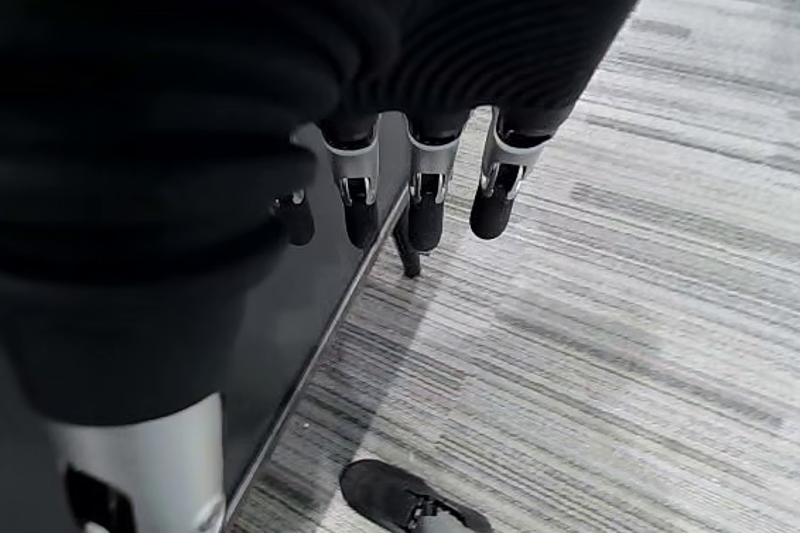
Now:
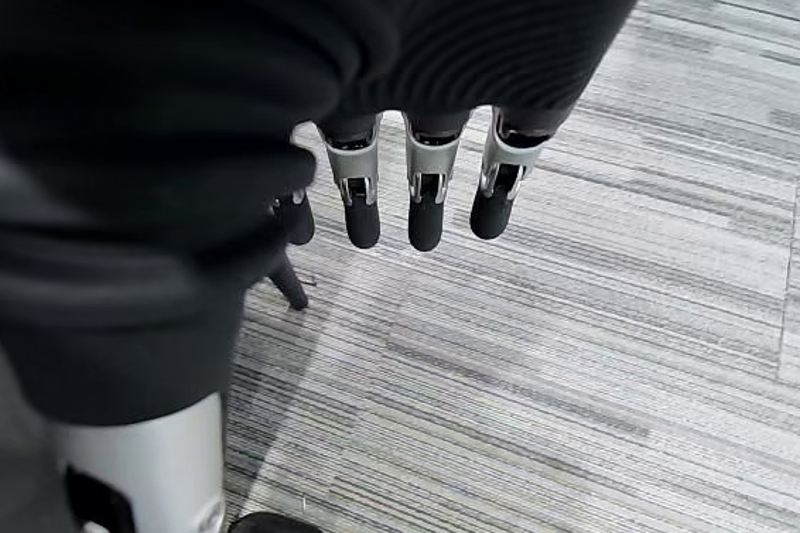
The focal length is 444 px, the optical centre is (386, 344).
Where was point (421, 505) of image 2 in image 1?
[526, 471]
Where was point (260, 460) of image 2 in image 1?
[372, 412]
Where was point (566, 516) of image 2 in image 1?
[682, 500]
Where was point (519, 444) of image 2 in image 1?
[634, 422]
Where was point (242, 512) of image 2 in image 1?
[354, 457]
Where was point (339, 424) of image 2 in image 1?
[447, 387]
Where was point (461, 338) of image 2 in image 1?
[575, 312]
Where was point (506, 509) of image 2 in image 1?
[617, 486]
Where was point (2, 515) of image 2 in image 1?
hidden
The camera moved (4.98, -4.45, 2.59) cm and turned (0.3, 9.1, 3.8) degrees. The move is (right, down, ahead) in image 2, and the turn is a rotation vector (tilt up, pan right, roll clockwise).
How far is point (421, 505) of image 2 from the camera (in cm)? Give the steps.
In image 1: (526, 471)
Lens distortion: small
Without the rotation = (526, 471) rotated by (-0.3, -9.1, -3.8) degrees = (460, 462)
Shift in y = 462 − 505 = -43 px
Pixels from centre = 462 − 344 = 118 px
Depth = (focal length × move down − pixels from centre × move ahead) / shift = (444 × (-4.45) − 118 × 2.59) / (-43) = (-1975.8 − 305.62) / (-43) = -2281.42 / (-43) = 53.1 cm
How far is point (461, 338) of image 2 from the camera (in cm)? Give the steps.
In image 1: (575, 312)
Lens distortion: small
Without the rotation = (575, 312) rotated by (-0.3, -9.1, -3.8) degrees = (494, 306)
Shift in x = 494 − 461 = 33 px
Pixels from centre = 494 − 386 = 108 px
Depth = (focal length × move right − pixels from centre × move ahead) / shift = (444 × 4.98 − 108 × 2.59) / 33 = (2211.12 − 279.72) / 33 = 1931.4 / 33 = 58.5 cm
